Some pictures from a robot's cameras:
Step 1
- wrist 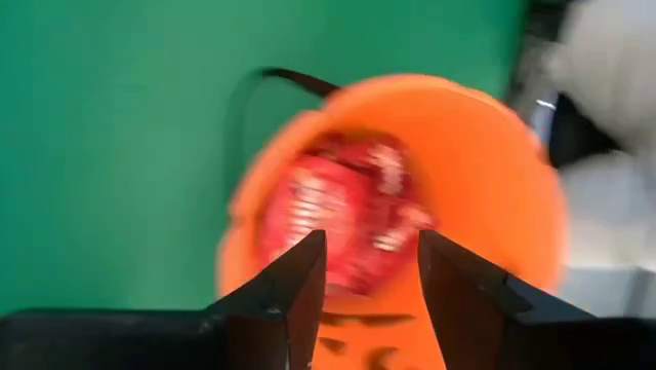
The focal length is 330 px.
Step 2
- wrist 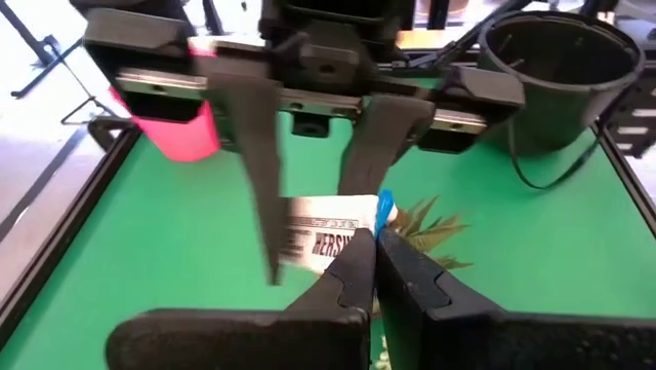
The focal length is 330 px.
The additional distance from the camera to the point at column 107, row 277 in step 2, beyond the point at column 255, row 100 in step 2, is 26.8 cm.
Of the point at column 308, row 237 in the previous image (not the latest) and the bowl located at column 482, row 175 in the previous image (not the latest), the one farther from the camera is the bowl located at column 482, row 175 in the previous image (not the latest).
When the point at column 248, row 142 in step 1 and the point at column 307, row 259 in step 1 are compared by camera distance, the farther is the point at column 248, row 142 in step 1.
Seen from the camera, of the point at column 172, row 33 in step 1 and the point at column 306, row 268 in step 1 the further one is the point at column 172, row 33 in step 1.
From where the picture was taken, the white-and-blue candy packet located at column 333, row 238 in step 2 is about 12.0 cm away.
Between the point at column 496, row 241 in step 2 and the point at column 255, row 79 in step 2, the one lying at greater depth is the point at column 496, row 241 in step 2.
